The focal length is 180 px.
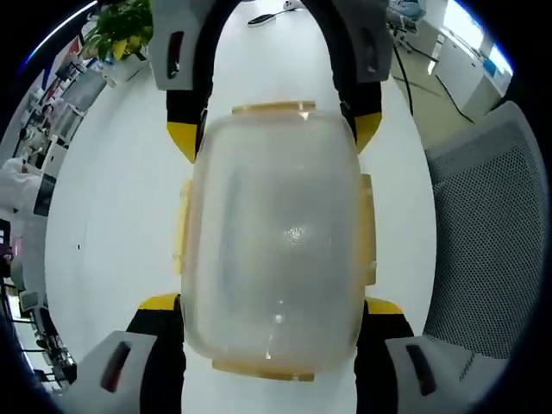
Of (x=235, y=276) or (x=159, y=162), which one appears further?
(x=159, y=162)

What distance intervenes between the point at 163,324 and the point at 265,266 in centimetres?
6.8

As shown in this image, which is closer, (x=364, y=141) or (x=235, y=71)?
(x=364, y=141)

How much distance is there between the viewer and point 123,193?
0.699 feet

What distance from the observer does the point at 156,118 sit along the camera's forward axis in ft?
0.794

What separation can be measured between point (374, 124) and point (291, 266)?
106 millimetres

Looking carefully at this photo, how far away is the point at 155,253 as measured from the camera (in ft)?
0.593

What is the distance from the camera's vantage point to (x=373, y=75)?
0.216 feet

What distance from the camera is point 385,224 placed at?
155mm

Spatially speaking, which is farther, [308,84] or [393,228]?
[308,84]

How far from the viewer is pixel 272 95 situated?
0.211 meters

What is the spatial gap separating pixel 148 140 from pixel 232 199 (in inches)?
9.14

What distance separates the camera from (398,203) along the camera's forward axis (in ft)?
0.516

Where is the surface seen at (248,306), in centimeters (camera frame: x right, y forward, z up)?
(-1.5, 10.1, -5.7)

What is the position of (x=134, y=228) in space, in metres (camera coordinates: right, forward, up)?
(-0.186, 0.194, -0.021)

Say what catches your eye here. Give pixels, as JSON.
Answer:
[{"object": "white bench", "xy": [111, 216]}, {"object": "clear plastic food container", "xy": [275, 242]}, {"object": "potted plant", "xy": [121, 30]}, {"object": "grey mesh chair", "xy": [487, 233]}]

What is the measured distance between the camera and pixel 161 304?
78 millimetres

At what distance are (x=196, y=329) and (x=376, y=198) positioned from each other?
192 millimetres
